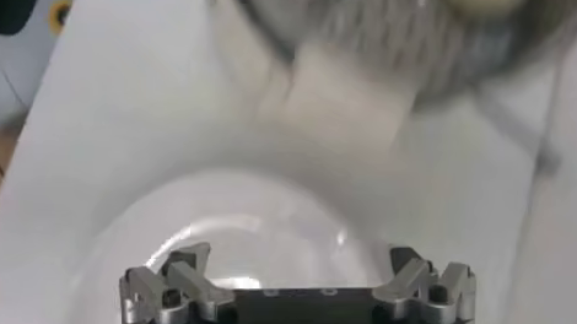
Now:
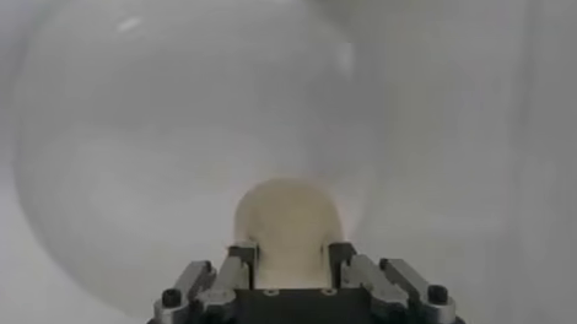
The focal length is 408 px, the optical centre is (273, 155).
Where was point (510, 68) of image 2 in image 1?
[501, 306]
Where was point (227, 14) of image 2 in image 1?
[279, 215]
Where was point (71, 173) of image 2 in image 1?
[112, 319]
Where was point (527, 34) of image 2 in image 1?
[519, 281]
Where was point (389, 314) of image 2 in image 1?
on the gripper
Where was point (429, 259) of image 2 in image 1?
out of view
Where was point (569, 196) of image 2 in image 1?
out of view
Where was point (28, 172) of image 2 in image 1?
[77, 311]
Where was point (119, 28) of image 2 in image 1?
[191, 208]
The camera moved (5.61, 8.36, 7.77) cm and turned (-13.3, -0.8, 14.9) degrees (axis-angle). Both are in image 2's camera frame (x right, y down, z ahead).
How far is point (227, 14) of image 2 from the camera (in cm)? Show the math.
Same point in image 1: (279, 215)
Lens distortion: small
Corrected for the turn = (279, 215) rotated by (13.3, 0.8, -14.9) degrees = (287, 117)
Parallax in y = 117 − 14 = 103 px
Pixels from centre = 117 − 155 = -38 px
Depth = (focal length × move down − pixels from centre × move ahead) / parallax = (408 × 8.36 − (-38) × 7.77) / 103 = (3410.88 − (-295.26)) / 103 = 3706.14 / 103 = 36.0 cm
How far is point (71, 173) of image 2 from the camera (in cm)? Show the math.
Same point in image 1: (112, 319)
Lens distortion: small
Corrected for the turn = (112, 319) rotated by (13.3, 0.8, -14.9) degrees = (162, 249)
Parallax in x = 162 − 71 = 91 px
Pixels from centre = 162 − 273 = -111 px
Depth = (focal length × move right − pixels from centre × move ahead) / parallax = (408 × 5.61 − (-111) × 7.77) / 91 = (2288.88 − (-862.47)) / 91 = 3151.35 / 91 = 34.6 cm
